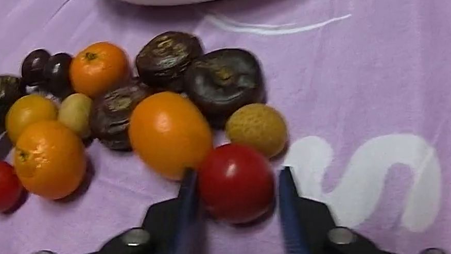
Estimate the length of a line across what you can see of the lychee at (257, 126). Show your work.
Physical span ≈ 2.6 cm
Opposite edges: (232, 115), (288, 141)
Apparent span = √((288 − 232)² + (141 − 115)²) = 62 px
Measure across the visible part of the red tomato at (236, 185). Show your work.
Physical span ≈ 3.0 cm
Opposite edges: (226, 144), (246, 222)
Apparent span = √((246 − 226)² + (222 − 144)²) = 81 px
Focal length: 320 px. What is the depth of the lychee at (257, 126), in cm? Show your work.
Depth = focal length × physical span ÷ apparent span = 320 × 2.6 ÷ 62 = 13.4 cm
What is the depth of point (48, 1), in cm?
31.6
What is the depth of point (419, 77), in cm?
14.5
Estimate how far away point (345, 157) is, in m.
0.130
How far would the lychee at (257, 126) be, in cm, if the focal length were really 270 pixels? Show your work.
Depth = focal length × physical span ÷ apparent span = 270 × 2.6 ÷ 62 = 11.3 cm
